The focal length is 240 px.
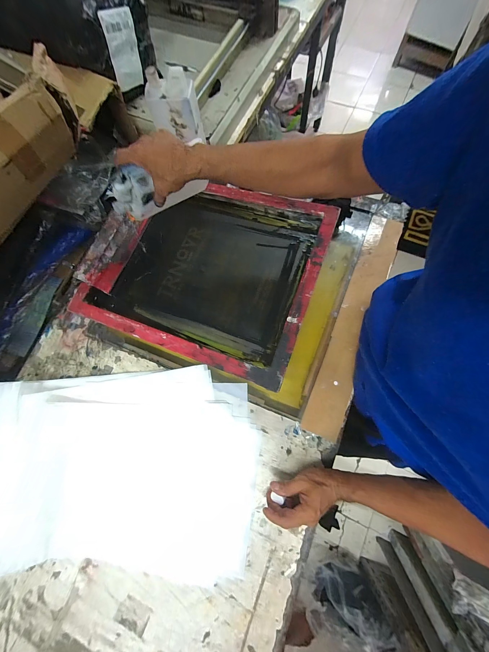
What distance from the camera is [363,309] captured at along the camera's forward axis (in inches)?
21.54

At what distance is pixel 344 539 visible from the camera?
3.560 ft

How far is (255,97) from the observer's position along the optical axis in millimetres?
791

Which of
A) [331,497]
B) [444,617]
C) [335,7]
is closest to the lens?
[331,497]

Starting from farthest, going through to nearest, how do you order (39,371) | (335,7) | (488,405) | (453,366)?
1. (335,7)
2. (39,371)
3. (453,366)
4. (488,405)

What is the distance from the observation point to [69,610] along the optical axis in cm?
44.0

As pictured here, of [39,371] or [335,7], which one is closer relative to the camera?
[39,371]

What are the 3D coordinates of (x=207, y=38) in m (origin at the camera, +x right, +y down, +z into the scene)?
(-0.125, -0.959, 0.813)

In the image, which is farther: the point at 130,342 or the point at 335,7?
the point at 335,7

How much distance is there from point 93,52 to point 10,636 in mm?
1234

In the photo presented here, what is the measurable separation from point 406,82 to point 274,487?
8.079 feet

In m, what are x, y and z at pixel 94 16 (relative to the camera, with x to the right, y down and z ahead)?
(-0.346, -0.715, 0.561)

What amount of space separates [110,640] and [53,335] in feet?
1.931

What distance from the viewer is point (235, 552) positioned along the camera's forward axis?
0.450m

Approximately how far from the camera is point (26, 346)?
752mm

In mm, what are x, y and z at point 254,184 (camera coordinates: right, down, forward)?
(15, -226, 388)

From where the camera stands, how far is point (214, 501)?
0.480 m

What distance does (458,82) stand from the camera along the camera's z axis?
0.654 feet

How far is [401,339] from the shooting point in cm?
28.3

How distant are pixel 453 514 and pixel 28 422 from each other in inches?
27.39

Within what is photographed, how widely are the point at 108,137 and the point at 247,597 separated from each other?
1160mm

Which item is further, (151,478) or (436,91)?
(151,478)

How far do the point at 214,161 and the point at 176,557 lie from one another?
0.695 meters
